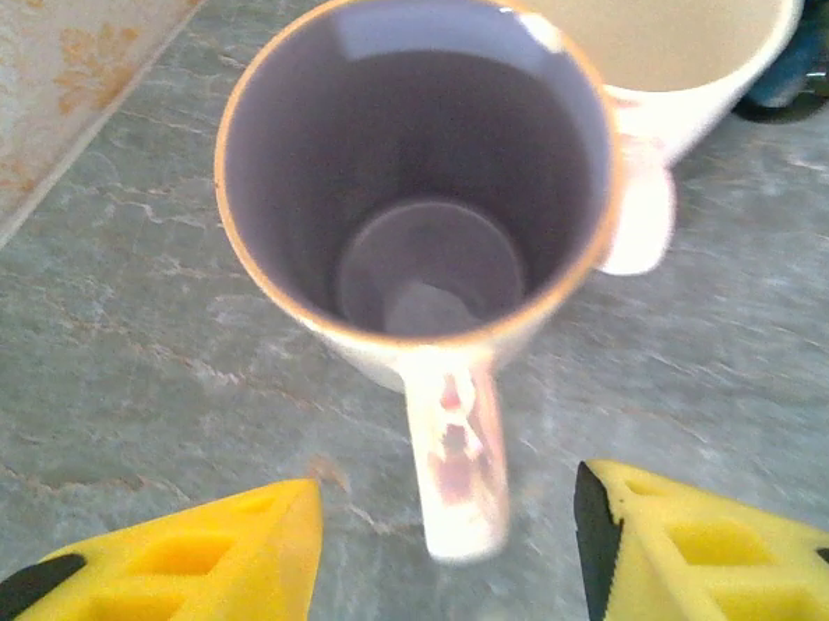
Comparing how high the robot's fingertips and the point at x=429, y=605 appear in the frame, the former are higher.
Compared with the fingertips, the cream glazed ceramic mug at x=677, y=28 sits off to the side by 0.068 metres right.
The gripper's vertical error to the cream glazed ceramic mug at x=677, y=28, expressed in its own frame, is 0.071 metres up.
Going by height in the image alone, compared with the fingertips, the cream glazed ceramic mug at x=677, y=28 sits higher.
